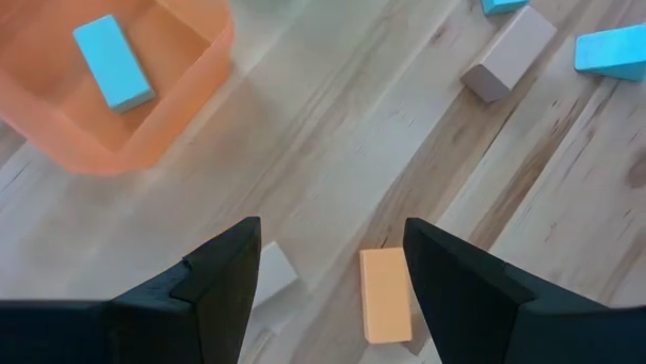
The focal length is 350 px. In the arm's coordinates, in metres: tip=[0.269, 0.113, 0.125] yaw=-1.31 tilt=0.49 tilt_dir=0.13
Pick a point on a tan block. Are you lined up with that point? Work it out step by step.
Tan block: at (495, 72)
Where the gripper would land: (309, 229)
Gap right in the image ≈ 0.128 m
Gap up in the image ≈ 0.108 m
Image right, in the arm's axes = (cos(yaw), sin(yaw)) = (cos(-1.31), sin(-1.31)) = (0.258, -0.966)
Image up, in the arm's axes = (-sin(yaw), cos(yaw)) = (0.966, 0.258)
Move = gap right · image right + gap up · image up = 0.128 · (0.258, -0.966) + 0.108 · (0.966, 0.258) = (0.137, -0.096) m
Goal = tip + move = (0.269, 0.113) + (0.137, -0.096) = (0.406, 0.017) m
Distance to move = √(0.137² + (-0.096)²) = 0.167 m
Lined up (within 0.02 m)? 0.167 ≥ 0.02, so no
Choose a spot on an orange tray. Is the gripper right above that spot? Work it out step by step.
Orange tray: at (29, 77)
Where the gripper would land: (309, 229)
Gap right in the image ≈ -0.198 m
Gap up in the image ≈ 0.106 m
Image right, in the arm's axes = (cos(yaw), sin(yaw)) = (cos(-1.31), sin(-1.31)) = (0.258, -0.966)
Image up, in the arm's axes = (-sin(yaw), cos(yaw)) = (0.966, 0.258)
Move = gap right · image right + gap up · image up = -0.198 · (0.258, -0.966) + 0.106 · (0.966, 0.258) = (0.051, 0.219) m
Goal = tip + move = (0.269, 0.113) + (0.051, 0.219) = (0.320, 0.332) m
Distance to move = √(0.051² + 0.219²) = 0.225 m
Lined up (within 0.02 m)? 0.225 ≥ 0.02, so no
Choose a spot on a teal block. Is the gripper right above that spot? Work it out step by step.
Teal block: at (128, 92)
Where the gripper would land: (309, 229)
Gap right in the image ≈ -0.123 m
Gap up in the image ≈ 0.091 m
Image right, in the arm's axes = (cos(yaw), sin(yaw)) = (cos(-1.31), sin(-1.31)) = (0.258, -0.966)
Image up, in the arm's axes = (-sin(yaw), cos(yaw)) = (0.966, 0.258)
Move = gap right · image right + gap up · image up = -0.123 · (0.258, -0.966) + 0.091 · (0.966, 0.258) = (0.056, 0.142) m
Goal = tip + move = (0.269, 0.113) + (0.056, 0.142) = (0.325, 0.255) m
Distance to move = √(0.056² + 0.142²) = 0.153 m
Lined up (within 0.02 m)? 0.153 ≥ 0.02, so no
